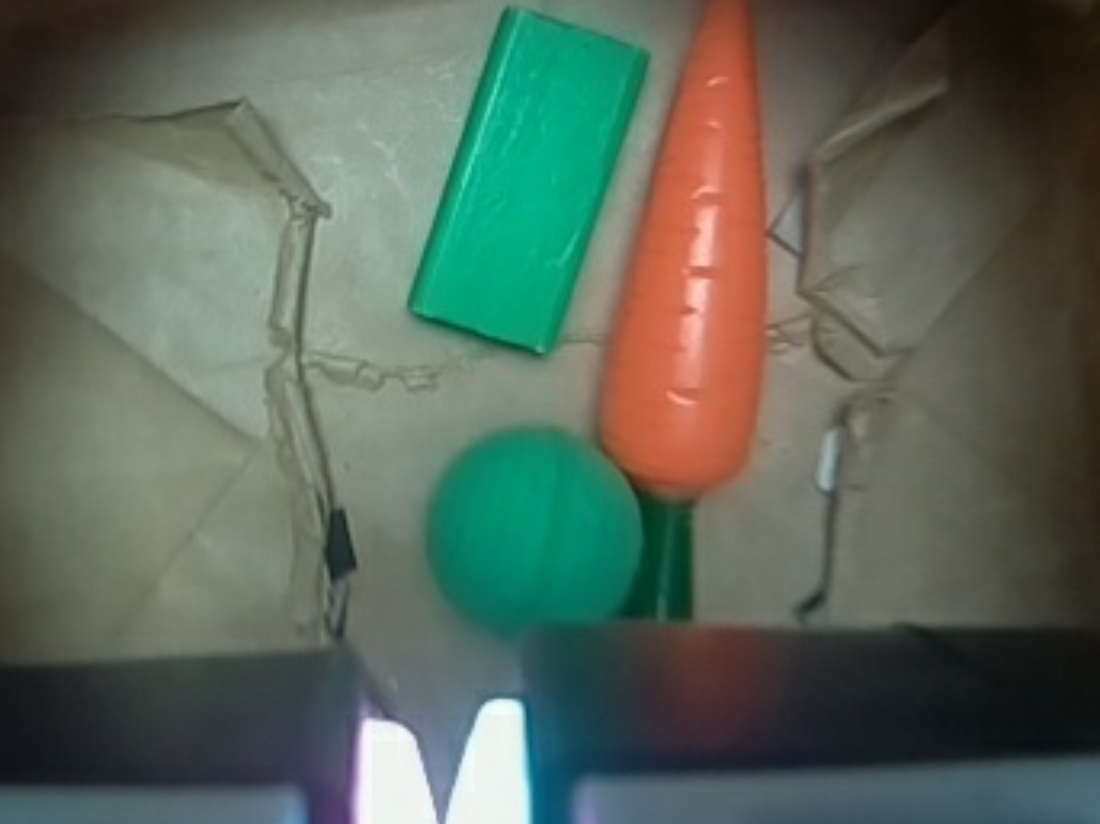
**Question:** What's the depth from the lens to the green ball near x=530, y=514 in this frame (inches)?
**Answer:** 7.5

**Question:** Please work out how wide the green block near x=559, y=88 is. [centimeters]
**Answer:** 2.8

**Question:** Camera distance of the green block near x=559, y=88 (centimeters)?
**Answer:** 19.7

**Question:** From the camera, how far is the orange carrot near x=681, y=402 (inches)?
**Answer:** 7.8

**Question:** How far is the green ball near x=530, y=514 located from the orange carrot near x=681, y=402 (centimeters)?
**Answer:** 3.6

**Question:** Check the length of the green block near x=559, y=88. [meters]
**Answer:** 0.060

